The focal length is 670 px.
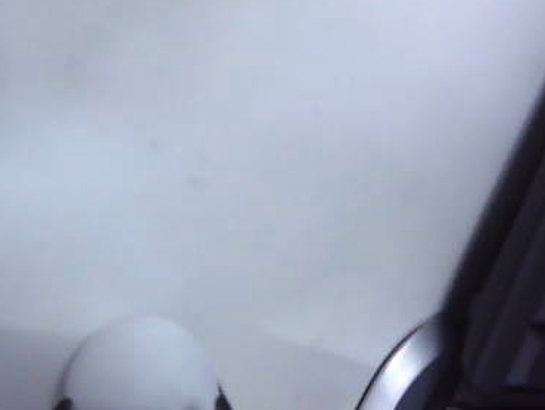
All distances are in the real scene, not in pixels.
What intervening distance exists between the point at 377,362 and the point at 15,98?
138 mm

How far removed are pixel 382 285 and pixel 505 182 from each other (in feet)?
0.181

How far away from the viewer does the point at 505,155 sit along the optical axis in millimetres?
204

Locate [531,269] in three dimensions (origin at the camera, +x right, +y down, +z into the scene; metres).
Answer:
(0.069, 0.017, 0.190)

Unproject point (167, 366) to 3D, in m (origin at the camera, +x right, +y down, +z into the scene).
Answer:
(-0.020, 0.030, 0.128)

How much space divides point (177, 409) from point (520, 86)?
13.4 cm

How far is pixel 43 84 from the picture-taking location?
10.0cm

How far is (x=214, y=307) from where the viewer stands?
0.477 feet

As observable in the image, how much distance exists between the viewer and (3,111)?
0.320 feet

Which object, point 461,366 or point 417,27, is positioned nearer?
point 417,27

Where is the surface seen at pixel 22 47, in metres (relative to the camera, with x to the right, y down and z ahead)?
(-0.037, -0.023, 0.096)

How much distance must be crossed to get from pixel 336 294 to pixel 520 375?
0.059 meters

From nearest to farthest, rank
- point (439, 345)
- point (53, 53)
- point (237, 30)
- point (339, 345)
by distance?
point (53, 53), point (237, 30), point (339, 345), point (439, 345)

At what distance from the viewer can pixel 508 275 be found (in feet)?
0.633

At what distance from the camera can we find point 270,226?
0.148 m

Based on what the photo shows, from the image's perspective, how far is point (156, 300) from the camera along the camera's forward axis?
13.3 cm

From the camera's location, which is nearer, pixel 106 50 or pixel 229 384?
pixel 106 50

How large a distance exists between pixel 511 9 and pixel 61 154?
0.128 meters

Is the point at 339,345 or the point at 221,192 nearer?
the point at 221,192

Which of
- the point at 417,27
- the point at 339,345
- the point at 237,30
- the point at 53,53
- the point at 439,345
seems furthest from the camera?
the point at 439,345

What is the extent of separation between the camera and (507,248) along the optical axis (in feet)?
0.641

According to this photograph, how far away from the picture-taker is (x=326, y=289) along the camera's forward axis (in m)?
0.171

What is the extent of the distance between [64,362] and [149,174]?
38 millimetres
